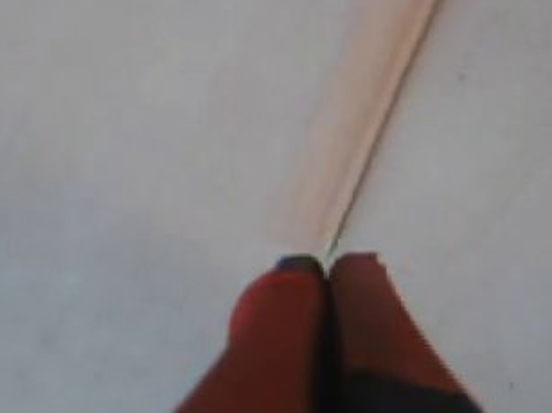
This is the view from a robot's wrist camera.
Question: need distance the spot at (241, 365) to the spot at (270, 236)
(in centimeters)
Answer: 15.0 centimetres

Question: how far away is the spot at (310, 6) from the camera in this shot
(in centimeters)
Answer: 23.2 centimetres

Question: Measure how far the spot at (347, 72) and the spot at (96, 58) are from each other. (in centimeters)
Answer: 7.2 centimetres

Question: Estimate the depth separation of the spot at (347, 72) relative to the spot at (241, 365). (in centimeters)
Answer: 14.0 centimetres

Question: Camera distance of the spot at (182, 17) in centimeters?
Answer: 24.2 centimetres

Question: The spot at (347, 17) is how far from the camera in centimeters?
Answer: 22.9 centimetres

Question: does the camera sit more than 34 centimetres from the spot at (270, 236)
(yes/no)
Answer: no

